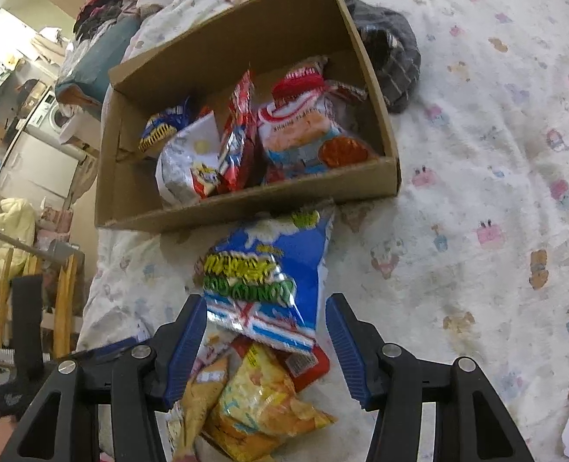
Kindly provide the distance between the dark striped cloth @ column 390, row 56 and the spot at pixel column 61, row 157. approx. 289.8 centimeters
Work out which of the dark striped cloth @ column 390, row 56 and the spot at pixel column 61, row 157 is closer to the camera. the dark striped cloth @ column 390, row 56
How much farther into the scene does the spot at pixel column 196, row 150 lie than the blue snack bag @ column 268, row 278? approx. 7.9 centimeters
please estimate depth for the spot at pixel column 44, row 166 approx. 169.6 centimeters
